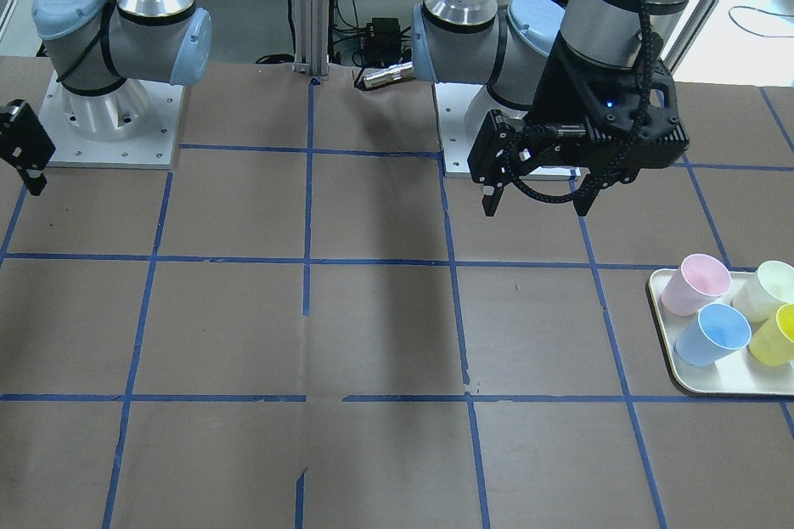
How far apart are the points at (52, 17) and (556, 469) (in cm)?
98.2
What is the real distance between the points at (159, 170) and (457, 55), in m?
0.543
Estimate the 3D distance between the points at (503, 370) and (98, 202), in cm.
72.7
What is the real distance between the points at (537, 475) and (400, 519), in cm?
20.0
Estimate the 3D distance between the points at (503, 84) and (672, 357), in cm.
51.5
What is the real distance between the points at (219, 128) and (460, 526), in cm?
80.8
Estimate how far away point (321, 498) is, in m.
0.783
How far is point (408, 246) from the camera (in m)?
0.994
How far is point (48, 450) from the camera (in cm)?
80.0
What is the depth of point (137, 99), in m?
1.054
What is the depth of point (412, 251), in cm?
98.9
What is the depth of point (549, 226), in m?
1.035
